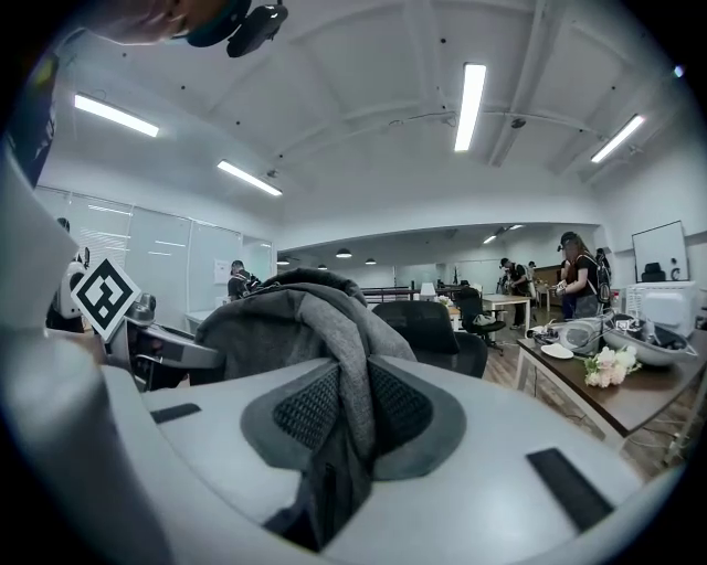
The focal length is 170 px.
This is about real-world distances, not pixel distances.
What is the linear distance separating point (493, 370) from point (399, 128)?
4238 mm

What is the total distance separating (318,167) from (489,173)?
3866mm

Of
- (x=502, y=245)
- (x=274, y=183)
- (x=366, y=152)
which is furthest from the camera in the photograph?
(x=502, y=245)

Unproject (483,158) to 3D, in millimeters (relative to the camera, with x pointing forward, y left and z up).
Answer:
(2621, -2725, 2560)

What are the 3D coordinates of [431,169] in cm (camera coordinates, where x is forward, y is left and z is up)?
(314.8, -165.2, 238.8)

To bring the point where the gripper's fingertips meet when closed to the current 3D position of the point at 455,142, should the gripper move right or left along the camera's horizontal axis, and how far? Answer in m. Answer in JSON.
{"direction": "right", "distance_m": 1.343}

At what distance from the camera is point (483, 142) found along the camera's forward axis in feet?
7.346

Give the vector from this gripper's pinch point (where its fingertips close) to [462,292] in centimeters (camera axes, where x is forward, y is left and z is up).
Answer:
(268.3, -196.2, -24.8)

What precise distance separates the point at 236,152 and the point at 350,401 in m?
4.421

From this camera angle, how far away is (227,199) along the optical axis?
3145mm

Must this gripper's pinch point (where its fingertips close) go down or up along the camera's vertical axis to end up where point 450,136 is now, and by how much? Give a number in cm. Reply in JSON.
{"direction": "up", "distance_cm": 273.0}

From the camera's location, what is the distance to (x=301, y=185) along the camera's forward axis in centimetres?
402.8

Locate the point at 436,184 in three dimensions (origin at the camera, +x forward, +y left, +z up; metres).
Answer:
(3.137, -1.727, 1.990)

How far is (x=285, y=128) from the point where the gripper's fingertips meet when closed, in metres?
3.813

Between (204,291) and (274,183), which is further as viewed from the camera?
(274,183)

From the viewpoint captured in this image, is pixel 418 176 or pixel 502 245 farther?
pixel 502 245

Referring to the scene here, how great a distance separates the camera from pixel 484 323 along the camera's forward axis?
2.365 meters

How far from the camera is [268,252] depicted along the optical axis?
14.749ft

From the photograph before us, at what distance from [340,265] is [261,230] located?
3189 mm

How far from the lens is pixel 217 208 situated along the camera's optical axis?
2956mm

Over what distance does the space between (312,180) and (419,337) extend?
4.500 meters

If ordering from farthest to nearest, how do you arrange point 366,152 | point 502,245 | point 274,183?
point 502,245 → point 274,183 → point 366,152

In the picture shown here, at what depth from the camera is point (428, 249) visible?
551.9 cm

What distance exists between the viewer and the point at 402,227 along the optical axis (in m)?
3.421

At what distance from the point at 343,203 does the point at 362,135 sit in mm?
1631

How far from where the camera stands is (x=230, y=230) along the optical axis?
329.6cm

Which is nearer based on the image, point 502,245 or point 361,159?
point 361,159
